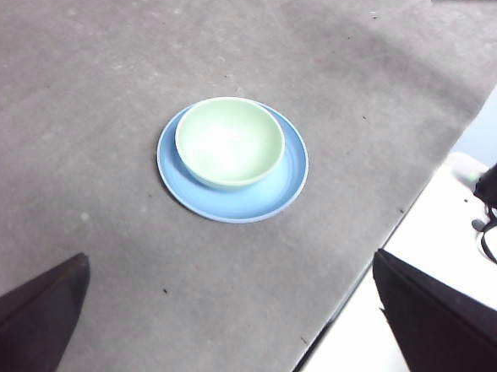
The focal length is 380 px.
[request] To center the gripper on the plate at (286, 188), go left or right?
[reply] right
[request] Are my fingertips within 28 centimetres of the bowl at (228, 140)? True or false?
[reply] false
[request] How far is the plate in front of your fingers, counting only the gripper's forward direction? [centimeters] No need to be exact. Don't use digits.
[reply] thirty-six centimetres
